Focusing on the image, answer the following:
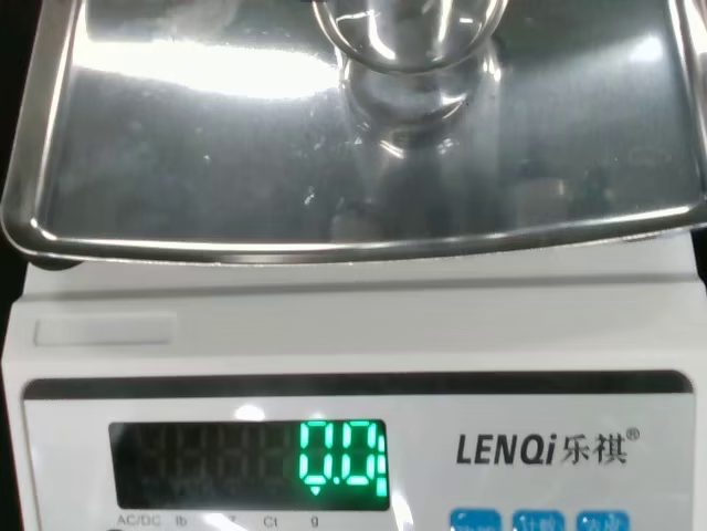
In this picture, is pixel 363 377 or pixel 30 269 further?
pixel 30 269

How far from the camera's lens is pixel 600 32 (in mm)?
183

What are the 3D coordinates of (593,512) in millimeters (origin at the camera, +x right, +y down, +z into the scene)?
(61, 63, 175)

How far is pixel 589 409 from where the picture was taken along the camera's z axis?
0.172m

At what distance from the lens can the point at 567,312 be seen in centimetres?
17.5

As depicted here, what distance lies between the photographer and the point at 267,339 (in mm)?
183

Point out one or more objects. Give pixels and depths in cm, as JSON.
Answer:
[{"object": "lit green display", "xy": [343, 453], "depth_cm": 18.2}, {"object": "steel pan", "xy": [222, 143], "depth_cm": 18.4}]

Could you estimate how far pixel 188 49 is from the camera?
0.196 meters

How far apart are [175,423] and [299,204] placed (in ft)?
0.229

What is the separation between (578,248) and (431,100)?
0.056 m

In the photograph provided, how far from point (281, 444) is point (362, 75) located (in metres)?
0.103

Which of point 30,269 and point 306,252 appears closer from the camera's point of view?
point 306,252

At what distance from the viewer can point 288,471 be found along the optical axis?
0.605 ft

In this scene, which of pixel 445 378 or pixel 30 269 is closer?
pixel 445 378

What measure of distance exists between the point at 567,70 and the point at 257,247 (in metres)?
0.094

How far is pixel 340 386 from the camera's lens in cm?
18.0

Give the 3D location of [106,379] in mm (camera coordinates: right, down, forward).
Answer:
(-69, 31, 187)

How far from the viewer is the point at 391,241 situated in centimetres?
16.8
